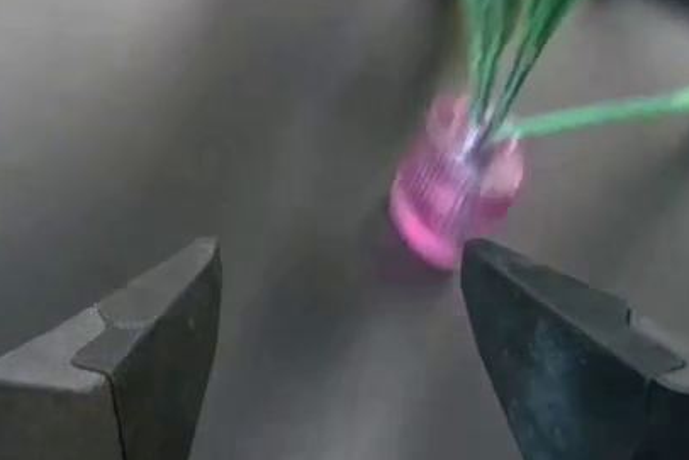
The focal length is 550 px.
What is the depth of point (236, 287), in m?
0.28
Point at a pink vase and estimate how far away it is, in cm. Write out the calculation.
Pixel: (453, 185)
Edges: (411, 150), (496, 223)
Size in the image = sqrt((496 - 411)^2 + (223 - 150)^2) = 112 px
True size ≈ 5.7 cm
Distance = focal length * true size / size in the image = 550 * 5.7 / 112 = 28.0 cm
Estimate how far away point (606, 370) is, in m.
0.06
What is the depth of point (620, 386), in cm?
6.2
